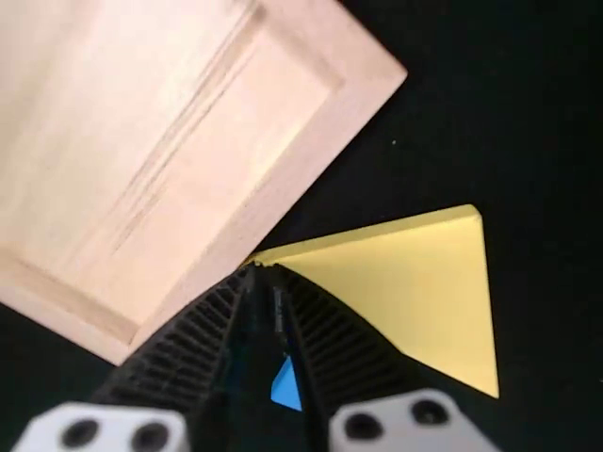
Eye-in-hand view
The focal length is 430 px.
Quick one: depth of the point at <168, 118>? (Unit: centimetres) Depth: 11.1 cm.
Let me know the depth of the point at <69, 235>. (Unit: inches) Close to 5.0 in.
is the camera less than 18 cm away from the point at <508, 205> yep
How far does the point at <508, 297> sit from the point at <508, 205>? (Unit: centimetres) Roughly 3.2 cm in a straight line.
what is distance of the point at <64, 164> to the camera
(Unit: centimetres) Maybe 11.7 cm.
